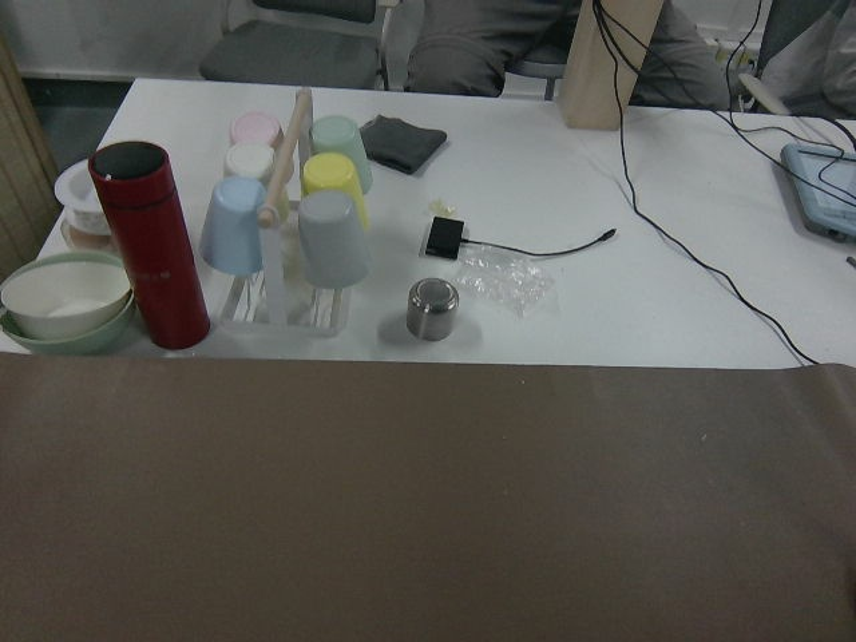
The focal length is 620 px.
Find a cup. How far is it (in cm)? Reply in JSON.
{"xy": [335, 133], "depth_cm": 70.3}
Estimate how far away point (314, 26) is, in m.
2.037
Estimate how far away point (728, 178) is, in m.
1.018
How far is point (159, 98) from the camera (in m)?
1.035
